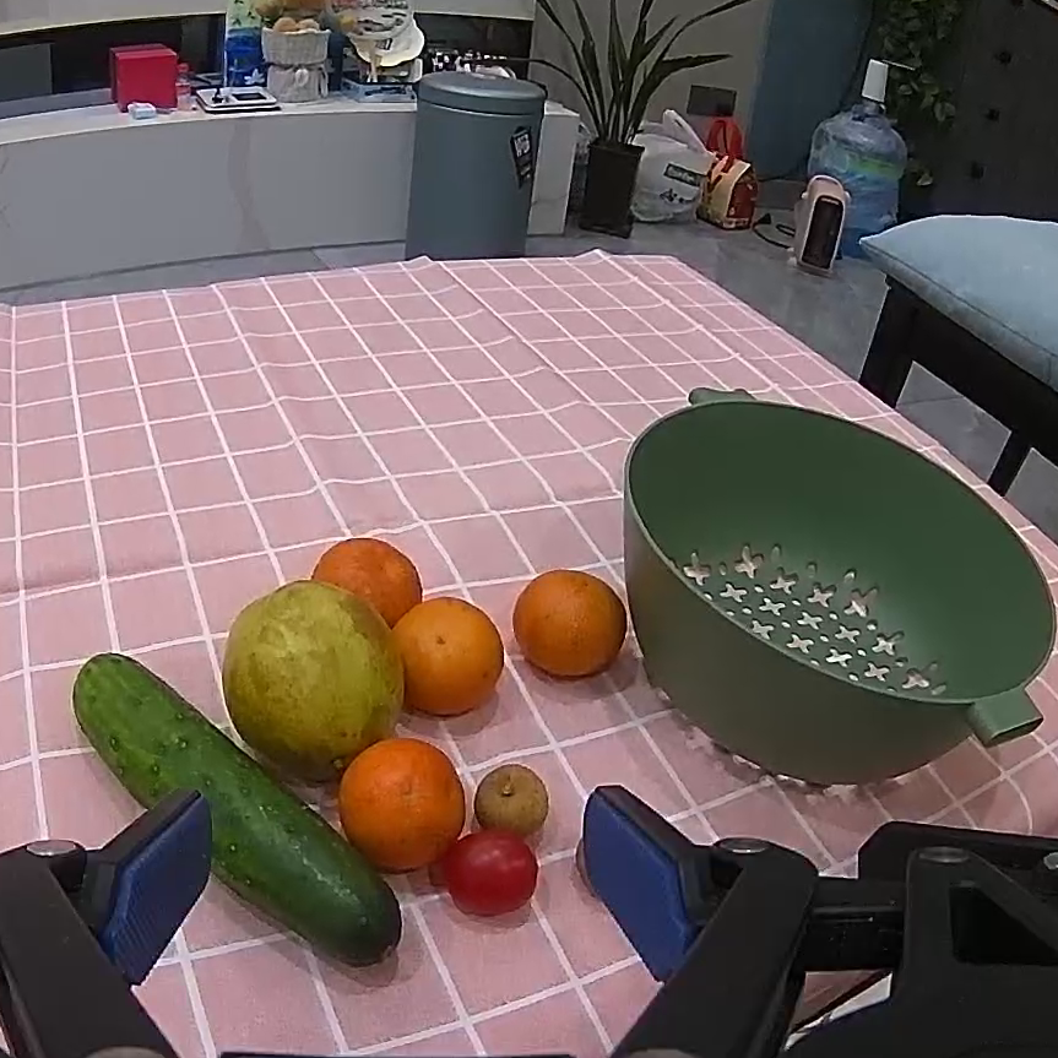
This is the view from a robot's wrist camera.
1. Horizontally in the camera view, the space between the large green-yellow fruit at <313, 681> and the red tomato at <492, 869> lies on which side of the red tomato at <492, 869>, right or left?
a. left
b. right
a
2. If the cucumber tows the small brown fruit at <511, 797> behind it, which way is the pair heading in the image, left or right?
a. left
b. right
a
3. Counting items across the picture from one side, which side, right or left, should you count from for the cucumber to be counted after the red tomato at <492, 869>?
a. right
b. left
a
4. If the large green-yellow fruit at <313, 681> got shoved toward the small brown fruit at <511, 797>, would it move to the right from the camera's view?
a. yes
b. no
a
